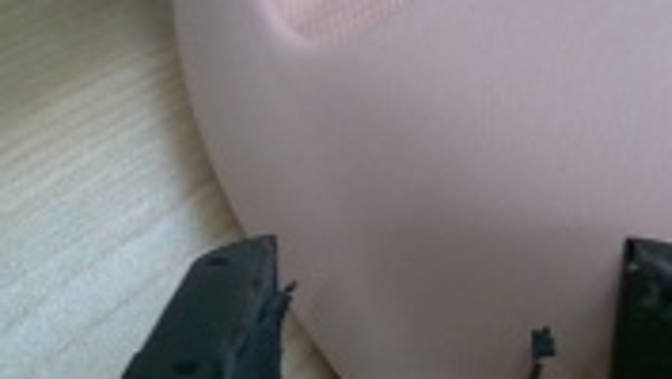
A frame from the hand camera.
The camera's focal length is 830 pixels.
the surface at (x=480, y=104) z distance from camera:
12.1 cm
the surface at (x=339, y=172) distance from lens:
13.1 cm
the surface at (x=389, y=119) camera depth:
12.6 cm
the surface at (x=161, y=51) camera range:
16.8 cm
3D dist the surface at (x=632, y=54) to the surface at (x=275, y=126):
5.6 cm
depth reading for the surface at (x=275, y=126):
13.7 cm
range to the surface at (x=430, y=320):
12.6 cm
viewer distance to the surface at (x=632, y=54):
11.9 cm
